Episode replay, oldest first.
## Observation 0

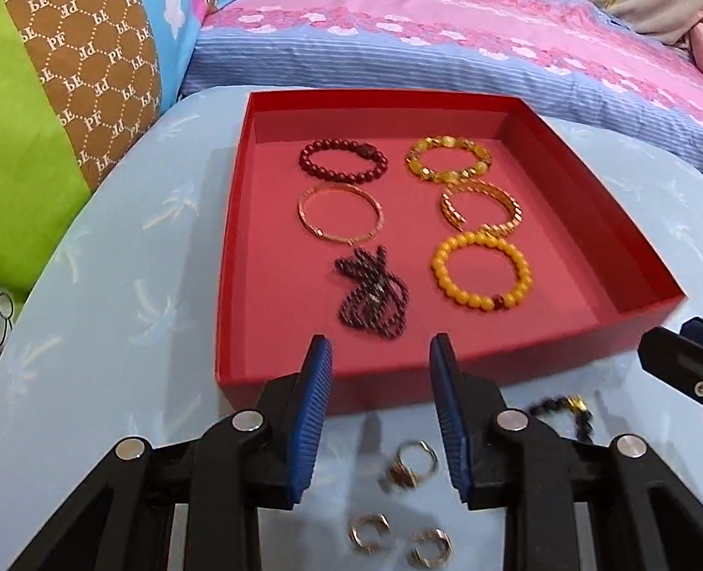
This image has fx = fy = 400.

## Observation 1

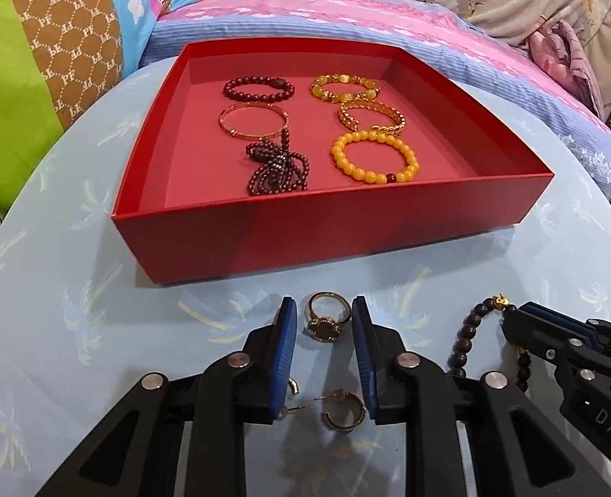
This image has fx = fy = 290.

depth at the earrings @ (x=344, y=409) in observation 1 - 106 mm
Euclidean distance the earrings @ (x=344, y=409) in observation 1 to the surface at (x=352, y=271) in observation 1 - 68 mm
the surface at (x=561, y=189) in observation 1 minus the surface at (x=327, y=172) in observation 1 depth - 33 mm
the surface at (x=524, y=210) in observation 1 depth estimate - 157 mm
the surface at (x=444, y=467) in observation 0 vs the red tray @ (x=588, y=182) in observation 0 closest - the surface at (x=444, y=467) in observation 0
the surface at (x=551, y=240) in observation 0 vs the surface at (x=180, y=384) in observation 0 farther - the surface at (x=551, y=240) in observation 0
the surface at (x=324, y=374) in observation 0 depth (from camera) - 110 mm
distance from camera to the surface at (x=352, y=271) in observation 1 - 145 mm
